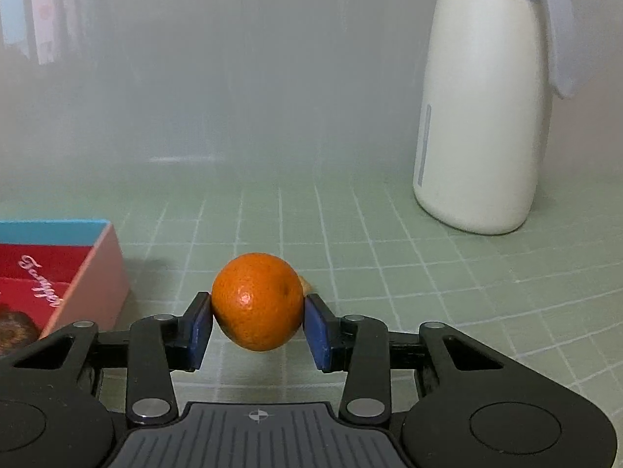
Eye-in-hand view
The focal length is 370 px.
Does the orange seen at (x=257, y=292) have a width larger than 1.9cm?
yes
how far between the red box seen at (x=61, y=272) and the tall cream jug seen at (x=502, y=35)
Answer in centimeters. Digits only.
37.9
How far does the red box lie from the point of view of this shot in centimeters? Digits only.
24.9
